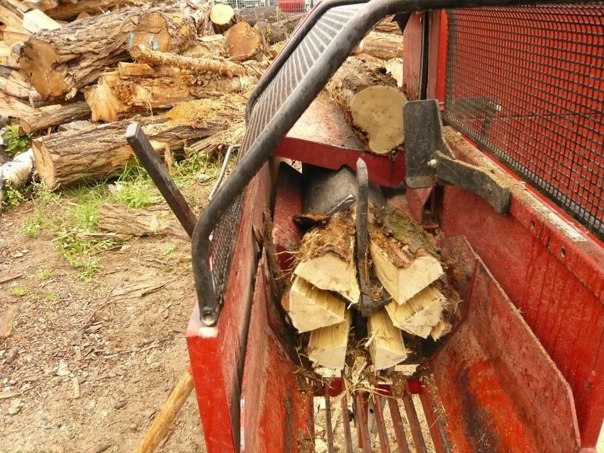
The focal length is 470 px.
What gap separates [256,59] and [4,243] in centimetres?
447

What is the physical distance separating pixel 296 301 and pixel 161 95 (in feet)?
14.3

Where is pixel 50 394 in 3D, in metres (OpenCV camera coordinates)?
(-1.50, 1.00, 2.79)

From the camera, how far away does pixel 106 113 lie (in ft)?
17.7

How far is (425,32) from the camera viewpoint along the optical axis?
2.55 m

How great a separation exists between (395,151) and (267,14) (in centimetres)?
751

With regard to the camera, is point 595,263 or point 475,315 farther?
point 475,315

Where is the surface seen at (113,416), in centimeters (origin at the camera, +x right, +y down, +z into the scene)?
(-105, 106, 261)

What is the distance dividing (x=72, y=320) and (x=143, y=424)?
1188 millimetres

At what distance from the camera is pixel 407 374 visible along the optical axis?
2.03m

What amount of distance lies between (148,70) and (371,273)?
442cm

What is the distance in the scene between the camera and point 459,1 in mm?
1061

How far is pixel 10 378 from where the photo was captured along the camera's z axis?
2926 millimetres

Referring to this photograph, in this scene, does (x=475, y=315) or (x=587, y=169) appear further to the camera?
(x=475, y=315)

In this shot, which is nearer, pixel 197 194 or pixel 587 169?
pixel 587 169

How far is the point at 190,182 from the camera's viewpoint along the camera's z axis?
5.01 m

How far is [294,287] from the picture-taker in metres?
1.77

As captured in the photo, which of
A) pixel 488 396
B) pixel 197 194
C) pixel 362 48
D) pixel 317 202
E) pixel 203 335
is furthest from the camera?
pixel 362 48

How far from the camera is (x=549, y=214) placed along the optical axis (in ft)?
4.96

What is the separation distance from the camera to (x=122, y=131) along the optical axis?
5.05m

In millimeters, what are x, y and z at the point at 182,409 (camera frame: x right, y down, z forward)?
(-664, 1017, 2609)

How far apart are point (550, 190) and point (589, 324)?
0.48 metres

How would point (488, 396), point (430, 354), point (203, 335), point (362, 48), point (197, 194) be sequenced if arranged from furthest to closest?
point (362, 48)
point (197, 194)
point (430, 354)
point (488, 396)
point (203, 335)
